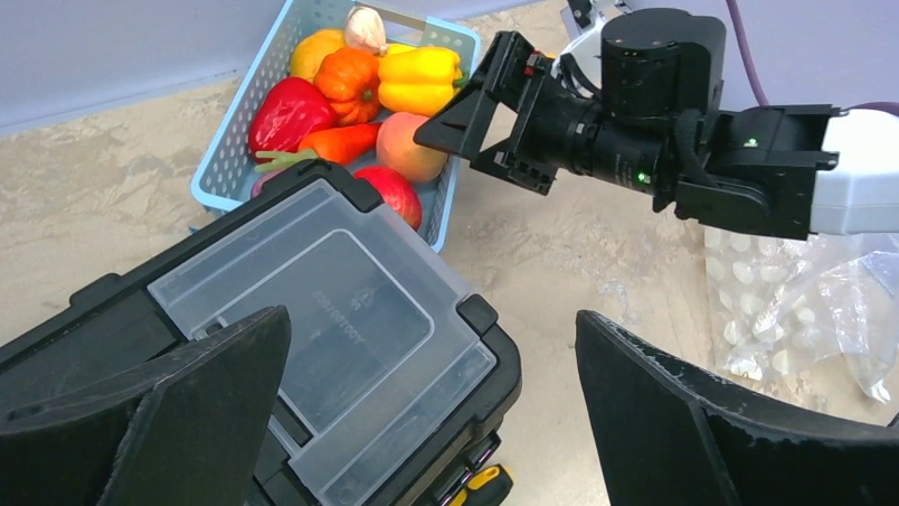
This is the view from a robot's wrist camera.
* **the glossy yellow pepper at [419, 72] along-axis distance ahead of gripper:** 35 cm
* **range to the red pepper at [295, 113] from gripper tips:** 37 cm
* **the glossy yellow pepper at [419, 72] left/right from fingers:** 3 cm left
